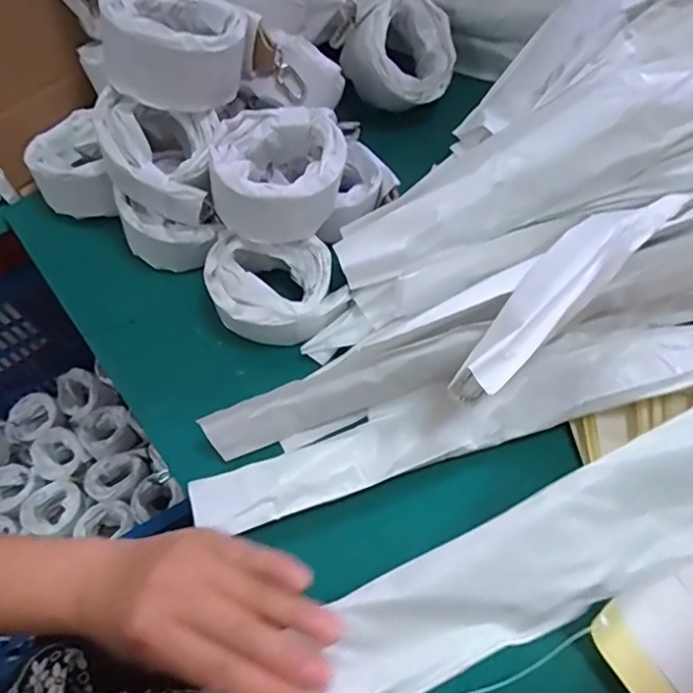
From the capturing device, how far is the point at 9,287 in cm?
90.8

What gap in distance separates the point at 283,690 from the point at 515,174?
342 mm

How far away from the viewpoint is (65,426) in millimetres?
1116

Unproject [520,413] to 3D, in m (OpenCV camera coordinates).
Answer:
(0.124, 0.048, 0.404)

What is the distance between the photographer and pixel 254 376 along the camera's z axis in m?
0.45

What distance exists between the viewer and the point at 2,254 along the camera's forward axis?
95.4 cm

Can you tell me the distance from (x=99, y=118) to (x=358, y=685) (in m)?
0.41

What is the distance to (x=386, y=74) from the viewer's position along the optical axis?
0.51 meters

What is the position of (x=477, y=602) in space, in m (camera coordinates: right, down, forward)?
(0.060, 0.116, 0.257)

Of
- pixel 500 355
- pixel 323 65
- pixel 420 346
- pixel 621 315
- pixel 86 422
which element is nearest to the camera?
pixel 500 355

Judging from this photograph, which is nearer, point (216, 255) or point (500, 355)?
point (500, 355)

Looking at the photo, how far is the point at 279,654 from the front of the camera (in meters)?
0.26

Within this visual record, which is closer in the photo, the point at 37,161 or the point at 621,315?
the point at 621,315

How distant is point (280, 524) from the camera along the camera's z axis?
0.38 meters

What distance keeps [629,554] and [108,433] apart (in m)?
1.05

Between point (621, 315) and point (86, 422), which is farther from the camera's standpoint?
point (86, 422)

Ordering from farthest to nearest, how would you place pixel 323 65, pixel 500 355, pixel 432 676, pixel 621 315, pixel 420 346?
pixel 323 65 → pixel 621 315 → pixel 420 346 → pixel 500 355 → pixel 432 676

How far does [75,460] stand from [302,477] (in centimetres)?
84.5

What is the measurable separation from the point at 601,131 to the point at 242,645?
1.268 feet

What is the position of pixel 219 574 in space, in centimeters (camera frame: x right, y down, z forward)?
(-6.3, 11.3, 27.6)

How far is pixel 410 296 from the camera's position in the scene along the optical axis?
1.275ft

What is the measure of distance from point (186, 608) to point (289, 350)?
0.23 m

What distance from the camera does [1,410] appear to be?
1118 millimetres
